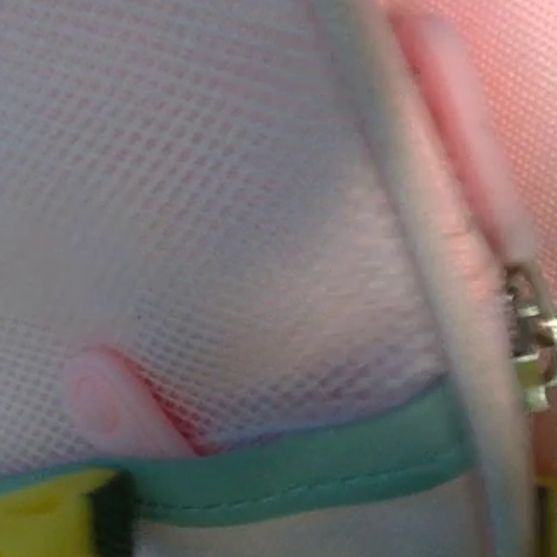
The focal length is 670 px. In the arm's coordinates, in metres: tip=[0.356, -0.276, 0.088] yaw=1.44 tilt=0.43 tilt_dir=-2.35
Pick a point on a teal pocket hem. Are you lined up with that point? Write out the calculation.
Teal pocket hem: at (304, 476)
Going straight down, the gripper lands at: (312, 506)
Gap right in the picture ≈ 0.004 m
Gap up in the picture ≈ 0.013 m
Picture right, in the arm's axes = (cos(yaw), sin(yaw)) = (cos(1.44), sin(1.44)) = (0.130, 0.991)
Picture up, in the arm's axes = (-sin(yaw), cos(yaw)) = (-0.991, 0.130)
Move = gap right × picture right + gap up × picture up = 0.004 × (0.130, 0.991) + 0.013 × (-0.991, 0.130) = (-0.012, 0.006) m
New position = tip + move = (0.356, -0.276) + (-0.012, 0.006) = (0.344, -0.270) m
Length of the move = √((-0.012)² + 0.006²) = 0.013 m
Lined up (within 0.02 m)? 0.013 < 0.02, so yes
